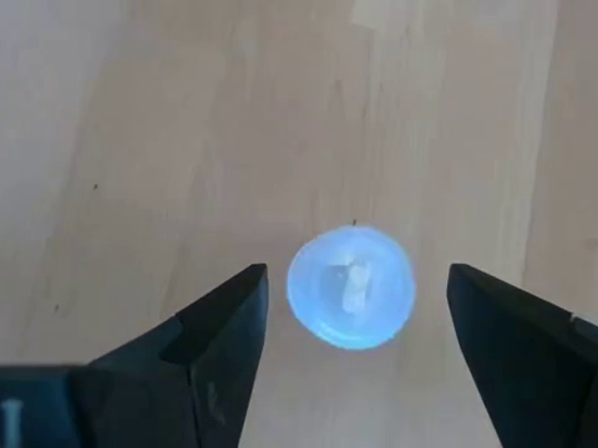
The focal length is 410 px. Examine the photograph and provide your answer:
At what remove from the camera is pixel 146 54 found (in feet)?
0.539

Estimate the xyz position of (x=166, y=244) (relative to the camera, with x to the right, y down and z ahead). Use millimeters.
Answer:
(-50, 8, 155)

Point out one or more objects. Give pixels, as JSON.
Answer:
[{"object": "bottle cap", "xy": [351, 286]}]

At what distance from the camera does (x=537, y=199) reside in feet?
0.547

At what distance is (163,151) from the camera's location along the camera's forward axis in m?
0.159

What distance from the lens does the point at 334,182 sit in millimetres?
162

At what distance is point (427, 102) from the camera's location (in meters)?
0.169

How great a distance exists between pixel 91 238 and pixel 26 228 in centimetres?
2.4

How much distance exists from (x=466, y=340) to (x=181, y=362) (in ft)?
0.221

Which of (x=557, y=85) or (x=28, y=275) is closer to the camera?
(x=28, y=275)

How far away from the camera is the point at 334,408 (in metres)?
0.151

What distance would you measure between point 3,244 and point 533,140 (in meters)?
0.218

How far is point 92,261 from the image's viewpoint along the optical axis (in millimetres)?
152

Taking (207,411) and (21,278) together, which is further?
(21,278)

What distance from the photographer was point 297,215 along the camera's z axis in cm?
15.9

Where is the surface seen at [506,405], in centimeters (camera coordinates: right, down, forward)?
(4.2, 3.7, 7.9)

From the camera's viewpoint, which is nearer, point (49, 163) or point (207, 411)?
point (207, 411)
